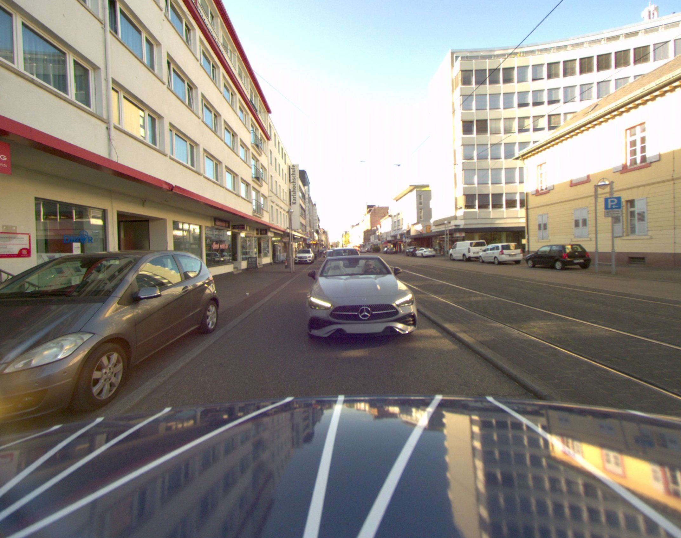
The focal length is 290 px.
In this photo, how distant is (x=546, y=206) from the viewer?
871 inches

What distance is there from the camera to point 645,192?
1498 centimetres

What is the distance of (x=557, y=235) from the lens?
69.6 feet

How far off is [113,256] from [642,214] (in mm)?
23969

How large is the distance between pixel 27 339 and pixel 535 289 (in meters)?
11.9

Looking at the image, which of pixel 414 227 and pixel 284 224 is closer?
pixel 284 224

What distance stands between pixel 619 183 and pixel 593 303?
14.4 metres

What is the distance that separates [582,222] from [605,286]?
11.1 m

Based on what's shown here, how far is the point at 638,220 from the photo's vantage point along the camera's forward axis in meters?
15.5

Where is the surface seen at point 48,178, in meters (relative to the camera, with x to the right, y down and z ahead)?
(-6.37, -1.98, 6.21)

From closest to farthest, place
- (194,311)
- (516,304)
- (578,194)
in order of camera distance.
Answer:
1. (194,311)
2. (516,304)
3. (578,194)

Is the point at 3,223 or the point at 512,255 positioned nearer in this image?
the point at 3,223

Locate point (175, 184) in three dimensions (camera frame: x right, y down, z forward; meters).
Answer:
(-6.80, -3.52, 11.74)

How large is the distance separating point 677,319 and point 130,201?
14.3 m

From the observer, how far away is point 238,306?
8864 mm

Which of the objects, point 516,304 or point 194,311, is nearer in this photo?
point 194,311

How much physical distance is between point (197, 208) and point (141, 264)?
8.20 meters

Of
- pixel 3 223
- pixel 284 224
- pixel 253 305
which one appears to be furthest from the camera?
pixel 284 224

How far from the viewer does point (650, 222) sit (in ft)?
49.0

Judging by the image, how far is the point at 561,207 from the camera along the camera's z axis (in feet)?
68.0

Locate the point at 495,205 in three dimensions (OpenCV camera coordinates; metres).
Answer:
(21.48, -8.84, 39.49)

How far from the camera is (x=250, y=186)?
74.5ft

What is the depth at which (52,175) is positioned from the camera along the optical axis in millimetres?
5979
